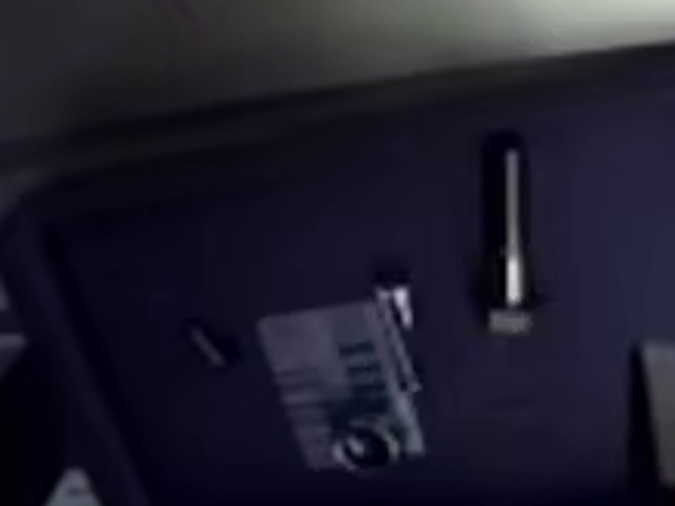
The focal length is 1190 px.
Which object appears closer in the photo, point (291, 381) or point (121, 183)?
point (121, 183)

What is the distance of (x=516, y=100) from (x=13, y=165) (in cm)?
14.6

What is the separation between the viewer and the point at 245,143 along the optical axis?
0.993ft

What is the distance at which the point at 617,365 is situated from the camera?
310mm

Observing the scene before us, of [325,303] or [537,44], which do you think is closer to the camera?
[537,44]

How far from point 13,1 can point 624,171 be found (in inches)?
6.58

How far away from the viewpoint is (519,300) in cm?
29.2

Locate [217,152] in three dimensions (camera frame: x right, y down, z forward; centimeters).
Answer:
(-3.1, -2.5, 30.3)

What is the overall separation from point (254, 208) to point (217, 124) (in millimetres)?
24

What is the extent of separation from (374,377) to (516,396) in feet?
0.13

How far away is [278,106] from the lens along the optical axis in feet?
1.00

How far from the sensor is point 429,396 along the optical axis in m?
0.32

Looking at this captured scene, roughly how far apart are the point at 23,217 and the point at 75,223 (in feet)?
0.07

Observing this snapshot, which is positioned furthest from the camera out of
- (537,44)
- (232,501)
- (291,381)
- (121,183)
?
(232,501)

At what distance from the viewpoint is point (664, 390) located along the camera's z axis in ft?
0.48

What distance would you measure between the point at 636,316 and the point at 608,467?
0.05 metres

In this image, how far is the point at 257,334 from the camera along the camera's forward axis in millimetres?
327

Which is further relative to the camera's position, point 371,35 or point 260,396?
point 260,396

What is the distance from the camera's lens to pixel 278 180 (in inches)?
12.09

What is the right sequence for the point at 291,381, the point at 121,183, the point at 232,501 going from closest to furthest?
the point at 121,183
the point at 291,381
the point at 232,501

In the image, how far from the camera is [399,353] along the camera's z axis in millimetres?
316

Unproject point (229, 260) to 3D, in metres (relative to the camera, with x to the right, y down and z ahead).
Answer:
(-0.029, 0.002, 0.319)

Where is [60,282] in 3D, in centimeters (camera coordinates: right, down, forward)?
(-7.5, 0.8, 31.5)
